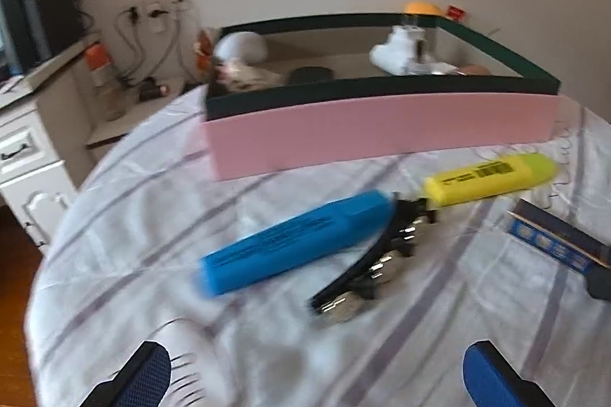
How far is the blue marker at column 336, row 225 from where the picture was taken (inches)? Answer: It's roughly 6.9 in from the lens.
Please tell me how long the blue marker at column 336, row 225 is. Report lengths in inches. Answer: Estimated 4.1 in.
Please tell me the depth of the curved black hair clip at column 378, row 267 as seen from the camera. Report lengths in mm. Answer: It's 162 mm away.
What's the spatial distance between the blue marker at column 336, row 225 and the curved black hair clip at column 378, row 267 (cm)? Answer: About 3.0 cm apart.
